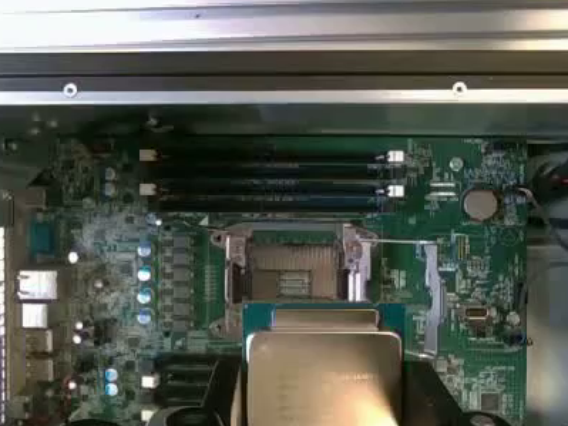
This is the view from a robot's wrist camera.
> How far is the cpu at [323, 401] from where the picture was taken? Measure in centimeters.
Roughly 13.6cm from the viewpoint.
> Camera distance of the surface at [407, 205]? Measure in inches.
About 13.6in.
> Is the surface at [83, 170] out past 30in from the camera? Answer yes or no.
no
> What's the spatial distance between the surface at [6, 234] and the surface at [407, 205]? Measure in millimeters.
Best guess: 237mm.
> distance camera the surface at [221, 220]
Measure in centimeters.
That's 34.8cm.
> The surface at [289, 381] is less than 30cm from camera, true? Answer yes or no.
yes
